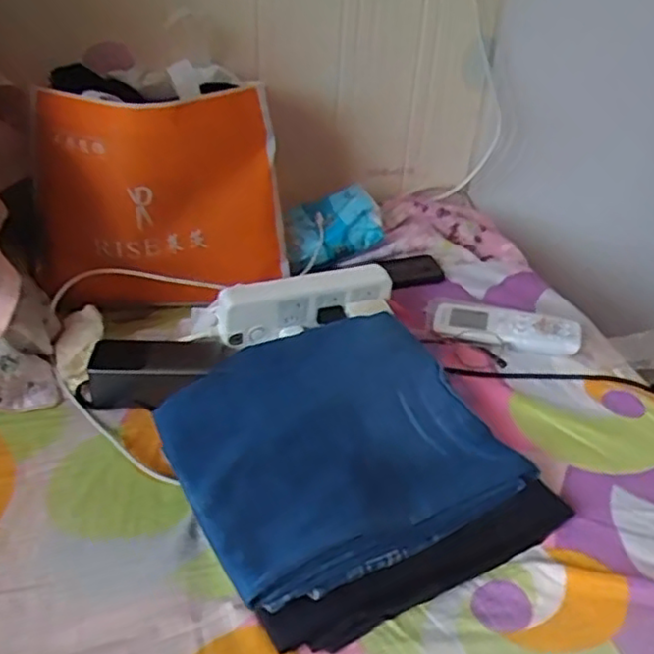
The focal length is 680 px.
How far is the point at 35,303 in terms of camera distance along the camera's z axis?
0.693m

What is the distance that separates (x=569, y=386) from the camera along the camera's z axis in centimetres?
69.0

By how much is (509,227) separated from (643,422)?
0.485m

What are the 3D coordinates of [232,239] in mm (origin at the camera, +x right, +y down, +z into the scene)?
(-109, -101, 774)

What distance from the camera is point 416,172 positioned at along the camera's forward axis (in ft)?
3.241

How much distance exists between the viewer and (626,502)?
57.0 cm

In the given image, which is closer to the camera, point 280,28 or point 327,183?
point 280,28

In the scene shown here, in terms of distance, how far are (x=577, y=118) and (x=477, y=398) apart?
0.596 metres

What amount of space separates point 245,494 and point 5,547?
7.67 inches

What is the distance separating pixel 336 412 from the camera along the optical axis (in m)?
0.591

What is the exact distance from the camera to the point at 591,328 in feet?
2.446

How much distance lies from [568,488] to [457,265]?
355mm

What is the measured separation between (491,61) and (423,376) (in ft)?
1.707

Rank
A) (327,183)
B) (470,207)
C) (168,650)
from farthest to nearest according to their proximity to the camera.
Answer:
(470,207) > (327,183) > (168,650)

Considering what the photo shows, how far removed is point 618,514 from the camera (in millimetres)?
560

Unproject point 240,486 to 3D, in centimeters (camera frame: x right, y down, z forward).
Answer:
(-6.7, 12.3, 52.0)

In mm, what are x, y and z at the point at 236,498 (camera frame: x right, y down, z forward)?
(-69, 130, 512)

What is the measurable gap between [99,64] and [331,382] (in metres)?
0.515

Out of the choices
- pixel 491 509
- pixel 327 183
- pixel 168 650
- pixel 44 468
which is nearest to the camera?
pixel 168 650

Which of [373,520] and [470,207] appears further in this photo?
[470,207]

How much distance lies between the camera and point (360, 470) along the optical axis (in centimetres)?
55.0

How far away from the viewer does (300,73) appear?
0.879 meters

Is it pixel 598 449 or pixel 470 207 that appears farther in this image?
pixel 470 207
